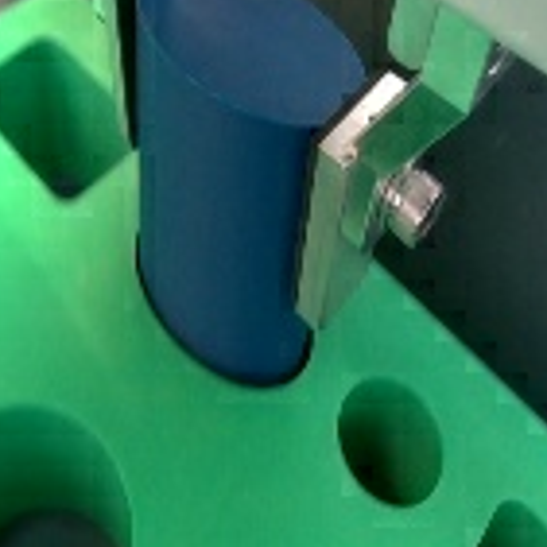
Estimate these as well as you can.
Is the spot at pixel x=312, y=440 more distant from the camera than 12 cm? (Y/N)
Y
